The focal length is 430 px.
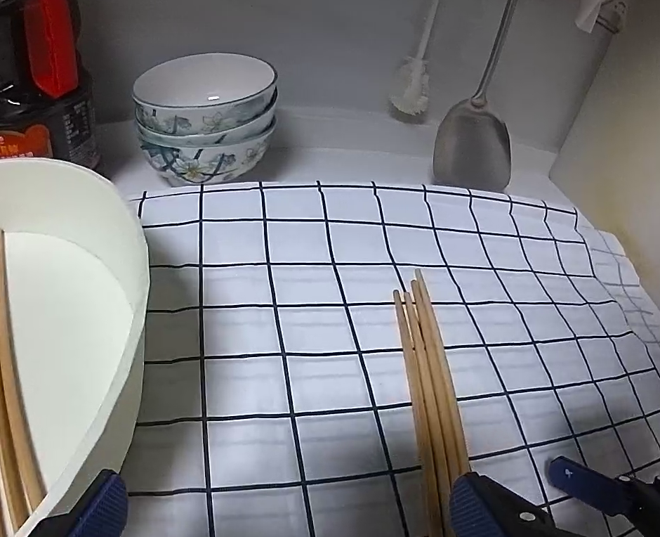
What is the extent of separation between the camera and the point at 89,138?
31.2 cm

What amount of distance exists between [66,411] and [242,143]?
22.7 centimetres

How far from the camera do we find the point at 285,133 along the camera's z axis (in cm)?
43.8

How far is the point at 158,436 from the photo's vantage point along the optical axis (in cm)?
19.5

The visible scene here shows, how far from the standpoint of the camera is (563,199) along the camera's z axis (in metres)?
0.523

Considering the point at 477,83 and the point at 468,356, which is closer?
the point at 468,356

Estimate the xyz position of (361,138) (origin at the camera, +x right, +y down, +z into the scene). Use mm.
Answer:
(36, -144, 465)

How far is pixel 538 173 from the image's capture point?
552 mm

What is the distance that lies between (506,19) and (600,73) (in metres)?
0.207

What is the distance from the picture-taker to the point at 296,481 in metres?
0.193

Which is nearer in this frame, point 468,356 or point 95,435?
point 95,435

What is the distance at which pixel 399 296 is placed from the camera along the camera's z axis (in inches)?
11.90

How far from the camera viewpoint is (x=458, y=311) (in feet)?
1.007

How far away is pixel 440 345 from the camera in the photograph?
272 mm

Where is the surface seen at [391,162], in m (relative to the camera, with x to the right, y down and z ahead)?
(0.069, -0.120, 0.470)

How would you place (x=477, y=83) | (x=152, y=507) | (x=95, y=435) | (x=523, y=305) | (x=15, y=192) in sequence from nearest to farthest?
1. (x=95, y=435)
2. (x=152, y=507)
3. (x=15, y=192)
4. (x=523, y=305)
5. (x=477, y=83)

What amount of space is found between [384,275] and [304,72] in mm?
233

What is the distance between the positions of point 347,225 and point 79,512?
0.289 m

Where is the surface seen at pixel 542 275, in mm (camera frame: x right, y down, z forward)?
(196, -2, 367)

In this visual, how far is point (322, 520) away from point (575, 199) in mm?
520

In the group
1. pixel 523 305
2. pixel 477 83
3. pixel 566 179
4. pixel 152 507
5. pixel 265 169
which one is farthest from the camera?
pixel 566 179

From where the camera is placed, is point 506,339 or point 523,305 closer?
point 506,339

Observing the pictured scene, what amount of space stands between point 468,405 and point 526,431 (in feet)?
0.147
